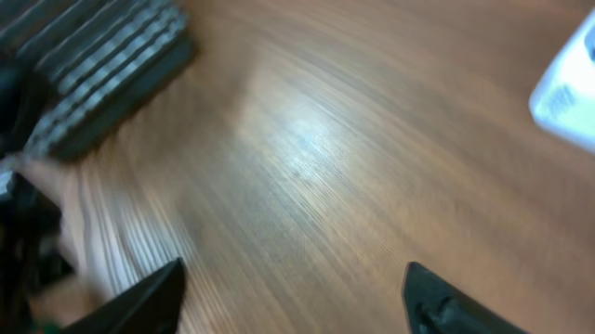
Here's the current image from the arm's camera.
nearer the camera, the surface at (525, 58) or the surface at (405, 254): the surface at (405, 254)
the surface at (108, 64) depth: 43.9cm
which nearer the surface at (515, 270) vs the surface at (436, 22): the surface at (515, 270)
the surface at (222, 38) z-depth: 50.7cm
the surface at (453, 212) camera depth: 28.3cm
